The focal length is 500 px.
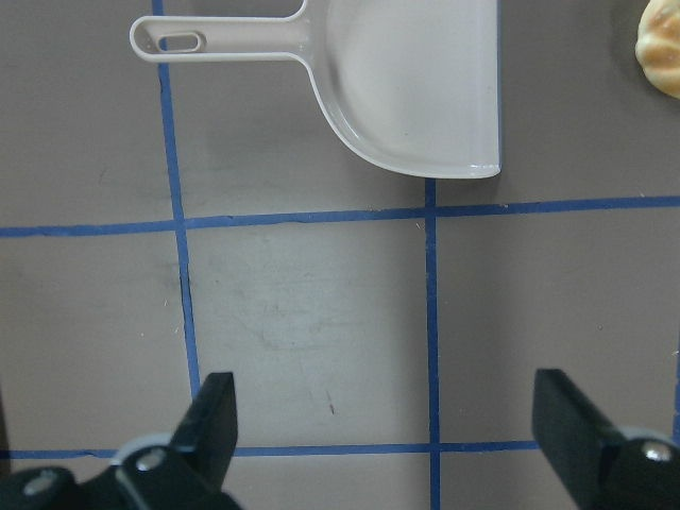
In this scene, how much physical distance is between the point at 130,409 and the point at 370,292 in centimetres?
28.1

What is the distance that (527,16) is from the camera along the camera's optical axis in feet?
1.40

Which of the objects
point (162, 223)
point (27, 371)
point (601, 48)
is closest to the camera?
point (601, 48)

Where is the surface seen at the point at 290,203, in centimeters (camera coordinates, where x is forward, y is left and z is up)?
(46.8, 5.5, 4.7)

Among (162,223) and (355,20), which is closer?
(355,20)

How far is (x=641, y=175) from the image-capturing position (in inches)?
17.33

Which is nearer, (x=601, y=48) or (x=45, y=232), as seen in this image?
(x=601, y=48)

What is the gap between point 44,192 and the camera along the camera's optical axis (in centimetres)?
48.5

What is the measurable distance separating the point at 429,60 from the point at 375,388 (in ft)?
1.02

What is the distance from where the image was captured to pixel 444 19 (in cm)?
42.8

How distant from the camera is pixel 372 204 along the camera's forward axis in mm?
463

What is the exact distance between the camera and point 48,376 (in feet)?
1.70

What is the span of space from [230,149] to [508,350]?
32.5 cm

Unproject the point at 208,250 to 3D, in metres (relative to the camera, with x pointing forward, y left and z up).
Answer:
(0.482, 0.135, 0.003)

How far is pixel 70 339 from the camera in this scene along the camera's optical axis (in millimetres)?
508

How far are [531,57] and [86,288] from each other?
0.47 m

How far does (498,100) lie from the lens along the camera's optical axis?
0.44 metres

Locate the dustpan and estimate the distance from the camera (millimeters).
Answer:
[414,86], 439 millimeters
